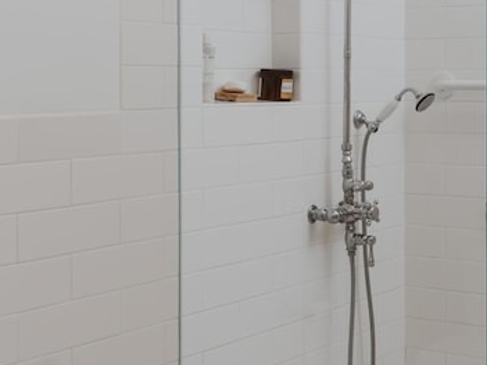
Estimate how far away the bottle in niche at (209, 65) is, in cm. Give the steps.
Edge pixels: (207, 36), (207, 102)
Real size ≈ 15.6 cm
Size in the image = 102 - 36 = 66 px
Focal length ≈ 1050 px
Distance from the camera = focal length · real size / size in the image = 1050 · 15.6 / 66 = 248.2 cm
